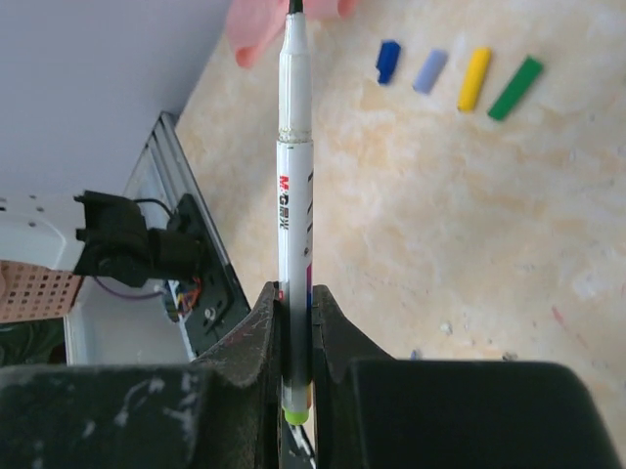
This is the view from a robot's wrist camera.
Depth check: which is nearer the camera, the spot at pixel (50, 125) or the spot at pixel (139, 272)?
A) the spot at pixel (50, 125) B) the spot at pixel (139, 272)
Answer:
B)
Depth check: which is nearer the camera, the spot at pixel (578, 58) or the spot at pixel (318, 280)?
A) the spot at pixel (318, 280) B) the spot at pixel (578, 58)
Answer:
B)
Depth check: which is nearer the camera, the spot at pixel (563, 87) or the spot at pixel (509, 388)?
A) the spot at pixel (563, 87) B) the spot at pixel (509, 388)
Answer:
B)
